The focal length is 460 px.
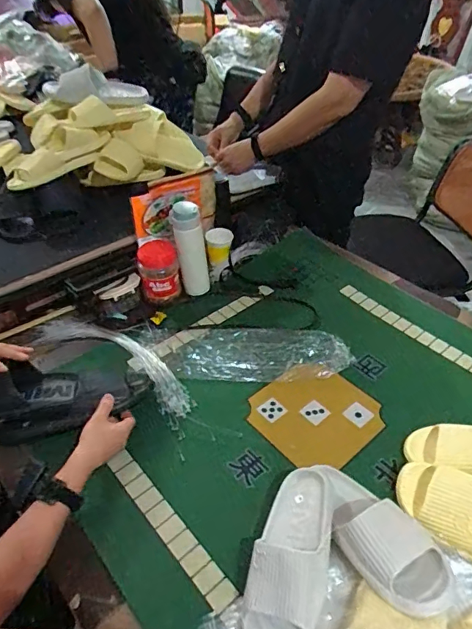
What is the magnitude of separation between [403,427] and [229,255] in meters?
0.58

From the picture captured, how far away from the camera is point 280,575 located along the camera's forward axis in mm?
587

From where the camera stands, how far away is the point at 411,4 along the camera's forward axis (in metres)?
1.02

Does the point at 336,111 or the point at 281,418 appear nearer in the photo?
the point at 281,418

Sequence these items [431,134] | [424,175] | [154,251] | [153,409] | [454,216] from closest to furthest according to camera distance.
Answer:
[153,409] → [154,251] → [454,216] → [431,134] → [424,175]

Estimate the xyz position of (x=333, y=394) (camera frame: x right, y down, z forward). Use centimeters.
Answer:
(18.3, 15.1, 87.3)

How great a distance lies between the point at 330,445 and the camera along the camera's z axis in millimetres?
805

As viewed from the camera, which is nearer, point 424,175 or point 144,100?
point 144,100

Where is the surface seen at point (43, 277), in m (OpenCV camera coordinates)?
(-0.416, -0.080, 1.001)

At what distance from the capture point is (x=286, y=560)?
1.946ft

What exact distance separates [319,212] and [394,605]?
101.6cm

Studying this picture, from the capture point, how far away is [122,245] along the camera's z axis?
3.523 feet

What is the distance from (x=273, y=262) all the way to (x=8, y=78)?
1109 millimetres

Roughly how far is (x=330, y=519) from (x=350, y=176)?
91.2 centimetres

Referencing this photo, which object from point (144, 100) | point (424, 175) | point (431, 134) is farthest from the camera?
point (424, 175)

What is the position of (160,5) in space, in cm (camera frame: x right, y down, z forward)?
(-25.8, -106.1, 159.0)

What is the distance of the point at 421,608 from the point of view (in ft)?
1.77

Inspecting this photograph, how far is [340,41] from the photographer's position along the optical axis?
43.35 inches

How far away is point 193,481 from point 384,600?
329 millimetres

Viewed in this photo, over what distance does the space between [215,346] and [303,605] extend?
20.16 inches

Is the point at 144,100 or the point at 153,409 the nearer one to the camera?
the point at 153,409

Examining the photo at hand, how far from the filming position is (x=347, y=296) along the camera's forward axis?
1089 mm

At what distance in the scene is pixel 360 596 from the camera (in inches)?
22.64
